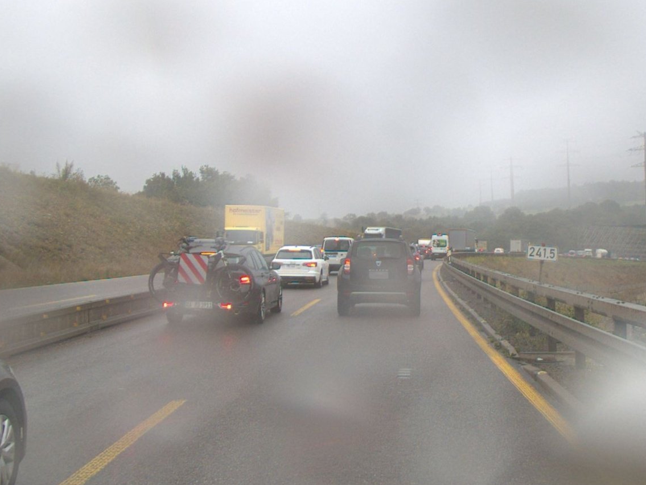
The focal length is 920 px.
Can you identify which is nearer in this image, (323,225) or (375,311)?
(323,225)

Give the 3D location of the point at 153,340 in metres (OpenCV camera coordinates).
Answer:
(-2.87, 1.58, 15.87)

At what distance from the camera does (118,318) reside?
52.0ft

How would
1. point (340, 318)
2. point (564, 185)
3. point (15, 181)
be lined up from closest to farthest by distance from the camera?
point (564, 185), point (340, 318), point (15, 181)

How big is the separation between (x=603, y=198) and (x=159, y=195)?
762 centimetres

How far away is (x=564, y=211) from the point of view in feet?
51.3

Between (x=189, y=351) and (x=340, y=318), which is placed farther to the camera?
(x=340, y=318)

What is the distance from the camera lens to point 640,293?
15.2m

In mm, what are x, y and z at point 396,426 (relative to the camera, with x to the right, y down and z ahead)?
(617, 1469, 7707)

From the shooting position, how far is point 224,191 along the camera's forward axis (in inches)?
648

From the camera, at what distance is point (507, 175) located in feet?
51.9

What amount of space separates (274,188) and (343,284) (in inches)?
142

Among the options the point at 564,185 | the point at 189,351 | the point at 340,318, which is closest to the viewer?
the point at 189,351

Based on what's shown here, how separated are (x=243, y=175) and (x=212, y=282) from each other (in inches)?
74.3

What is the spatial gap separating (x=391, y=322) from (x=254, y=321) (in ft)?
12.8

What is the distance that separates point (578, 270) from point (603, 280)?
1.50 ft

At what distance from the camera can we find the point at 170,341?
52.4ft

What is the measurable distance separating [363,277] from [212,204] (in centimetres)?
414

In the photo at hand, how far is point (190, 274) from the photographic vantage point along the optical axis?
634 inches

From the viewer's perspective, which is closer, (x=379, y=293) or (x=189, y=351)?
(x=189, y=351)

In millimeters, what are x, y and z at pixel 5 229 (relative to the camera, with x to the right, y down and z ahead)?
(-17204, -683, 51536)

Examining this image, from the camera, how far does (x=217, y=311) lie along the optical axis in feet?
52.7

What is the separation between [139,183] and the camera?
52.4ft
